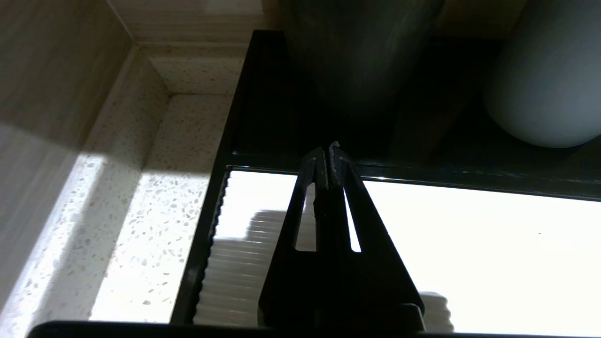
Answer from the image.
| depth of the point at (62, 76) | 19.4 cm. |
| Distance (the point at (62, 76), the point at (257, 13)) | 14.0 cm. |
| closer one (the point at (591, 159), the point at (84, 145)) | The point at (591, 159). |
